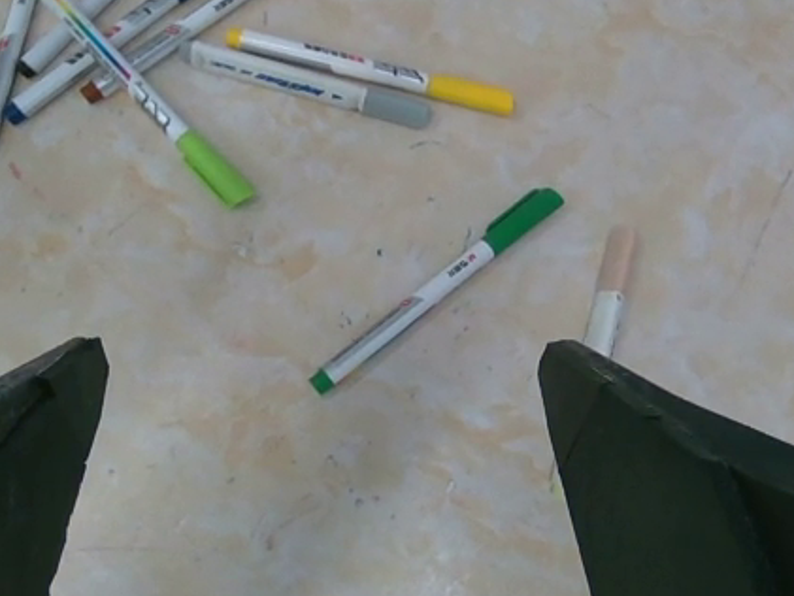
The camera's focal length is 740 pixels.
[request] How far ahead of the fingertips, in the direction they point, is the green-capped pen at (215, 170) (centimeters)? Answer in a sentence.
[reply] The forward distance from the fingertips along the tool axis to the green-capped pen at (215, 170) is 16.3 centimeters.
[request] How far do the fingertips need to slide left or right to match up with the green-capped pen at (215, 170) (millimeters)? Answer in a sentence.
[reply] The side-to-side move that centers the gripper on the green-capped pen at (215, 170) is 53 millimeters to the left.
